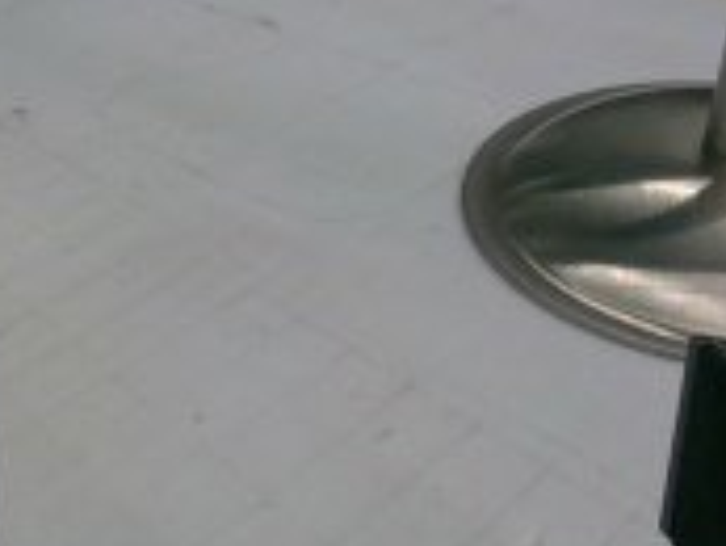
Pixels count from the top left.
Prompt: Need depth of the surface at (459, 485) from the camera.
Response: 7.9 inches.

Prompt: Between the surface at (652, 539) and the surface at (421, 308), which is at greater depth?
Response: The surface at (421, 308).

Prompt: How far into the scene is the surface at (719, 291), counting from the camera?
Response: 9.7 inches.

Prompt: Estimate the camera's range to the surface at (463, 527).
Response: 7.6 inches.

Prompt: Determine the distance from the surface at (421, 308) to the surface at (652, 539).
Response: 3.4 inches.

Prompt: How far off is the surface at (396, 136) from whoever took this picture?
Response: 12.9 inches.

Prompt: Determine whether the surface at (136, 203) is located at a distance greater than 30 inches from the camera. Reply YES or NO.
Response: NO.

Prompt: What's the distance between the surface at (136, 203) and the surface at (396, 136)?
Response: 3.7 inches.

